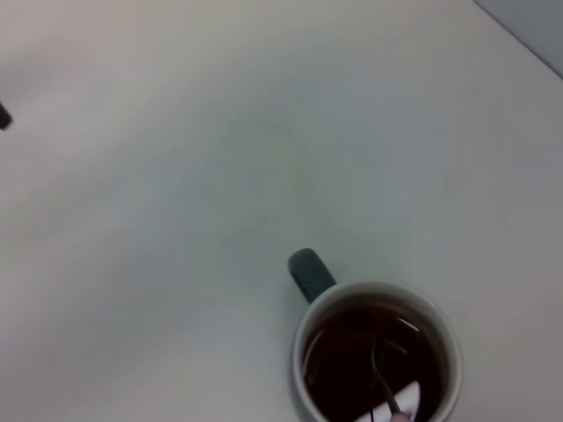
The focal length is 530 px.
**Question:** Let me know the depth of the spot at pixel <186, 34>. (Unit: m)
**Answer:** About 0.454 m

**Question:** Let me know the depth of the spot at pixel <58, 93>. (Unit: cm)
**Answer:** About 43.9 cm

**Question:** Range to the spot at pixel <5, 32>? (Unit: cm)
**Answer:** About 47.2 cm

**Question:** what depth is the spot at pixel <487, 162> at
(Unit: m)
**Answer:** About 0.381 m

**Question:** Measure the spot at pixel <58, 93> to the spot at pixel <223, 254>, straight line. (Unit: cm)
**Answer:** About 20.2 cm

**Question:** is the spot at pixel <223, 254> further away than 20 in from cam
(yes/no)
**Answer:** No

